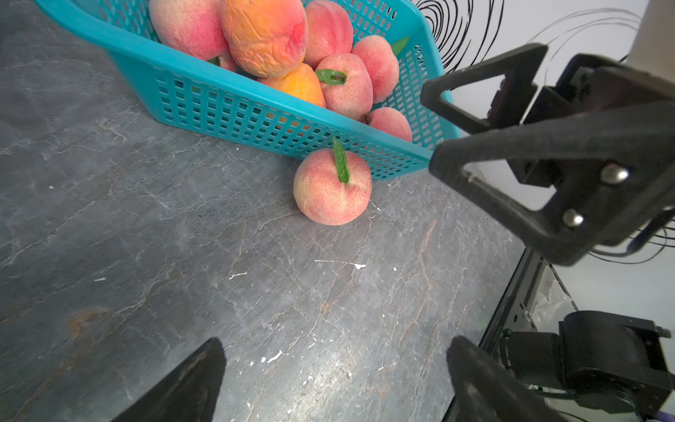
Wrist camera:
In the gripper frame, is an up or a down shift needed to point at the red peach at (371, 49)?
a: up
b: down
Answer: a: up
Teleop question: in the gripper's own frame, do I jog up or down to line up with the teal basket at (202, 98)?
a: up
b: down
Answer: a: up
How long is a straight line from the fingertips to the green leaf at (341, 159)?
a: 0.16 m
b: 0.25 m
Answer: a: 0.16 m
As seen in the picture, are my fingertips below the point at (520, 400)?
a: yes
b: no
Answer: b: no
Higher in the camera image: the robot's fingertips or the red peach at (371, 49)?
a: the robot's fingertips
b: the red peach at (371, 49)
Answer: b: the red peach at (371, 49)
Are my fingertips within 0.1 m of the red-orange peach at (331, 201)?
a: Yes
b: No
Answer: b: No
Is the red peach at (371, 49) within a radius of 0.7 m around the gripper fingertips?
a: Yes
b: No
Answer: a: Yes
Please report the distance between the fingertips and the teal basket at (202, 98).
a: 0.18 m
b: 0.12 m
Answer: a: 0.18 m
